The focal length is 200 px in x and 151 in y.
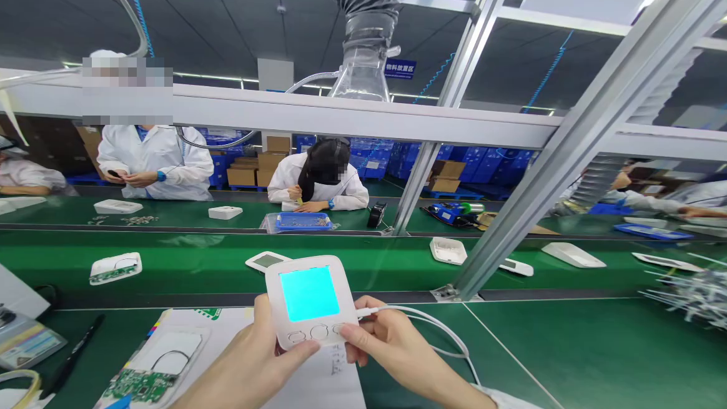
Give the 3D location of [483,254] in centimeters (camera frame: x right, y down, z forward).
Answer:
(24.3, 14.1, 48.3)

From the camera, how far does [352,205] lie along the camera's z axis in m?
1.043

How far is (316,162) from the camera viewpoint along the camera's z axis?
793 millimetres

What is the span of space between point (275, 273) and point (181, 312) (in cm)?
32.8

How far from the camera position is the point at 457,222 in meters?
1.060

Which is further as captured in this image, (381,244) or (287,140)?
(287,140)

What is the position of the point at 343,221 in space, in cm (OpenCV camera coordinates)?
(-11.5, 12.7, 110.1)

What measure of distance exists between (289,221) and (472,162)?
6318 millimetres

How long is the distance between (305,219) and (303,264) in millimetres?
625

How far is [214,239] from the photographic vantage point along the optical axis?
1130mm

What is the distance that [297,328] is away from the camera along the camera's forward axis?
20.4 cm

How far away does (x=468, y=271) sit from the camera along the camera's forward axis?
0.506m

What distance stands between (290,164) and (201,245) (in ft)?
3.142

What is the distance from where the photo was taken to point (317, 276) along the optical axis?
224 mm

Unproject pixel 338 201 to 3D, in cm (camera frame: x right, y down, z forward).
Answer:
(-13.1, -1.8, 100.3)

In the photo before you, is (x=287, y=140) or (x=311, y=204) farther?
(x=287, y=140)

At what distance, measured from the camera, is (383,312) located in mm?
232

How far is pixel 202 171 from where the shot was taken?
2.656 feet

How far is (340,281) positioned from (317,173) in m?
0.693

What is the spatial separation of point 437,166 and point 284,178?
4.656 m
